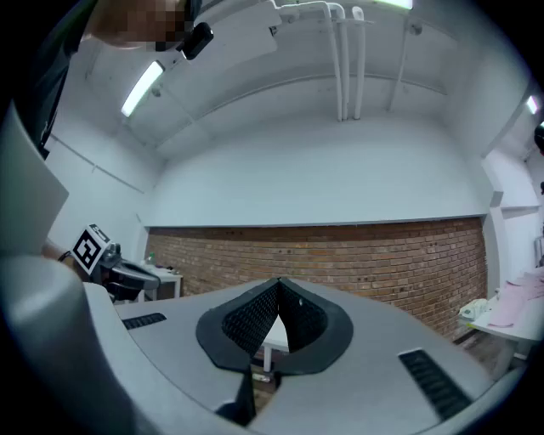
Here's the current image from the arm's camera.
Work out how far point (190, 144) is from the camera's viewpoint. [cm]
215.2 centimeters.
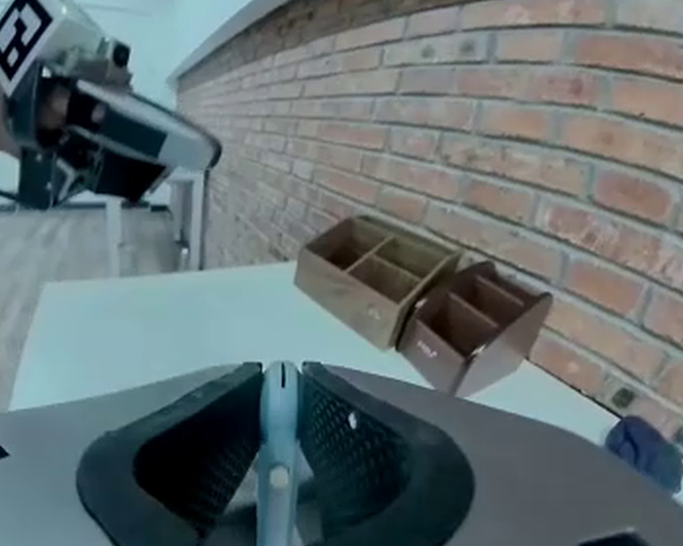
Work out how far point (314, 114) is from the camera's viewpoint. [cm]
74.0 centimeters.
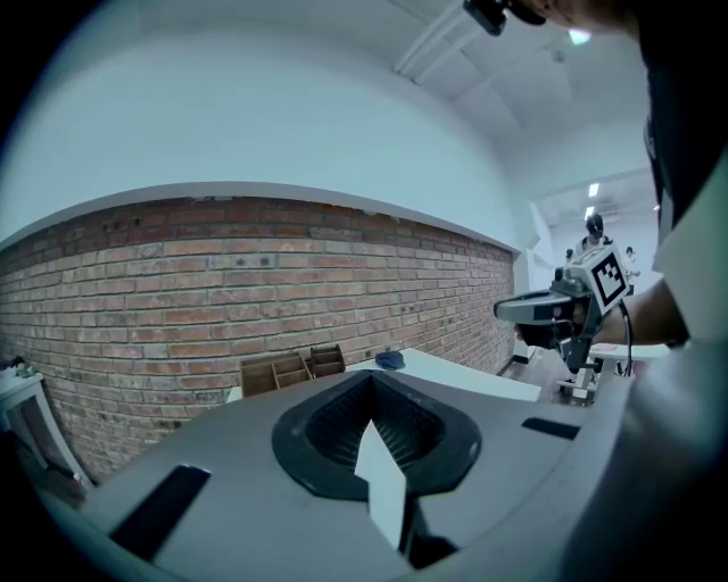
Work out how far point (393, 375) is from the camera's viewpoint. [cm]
10.2 centimeters.
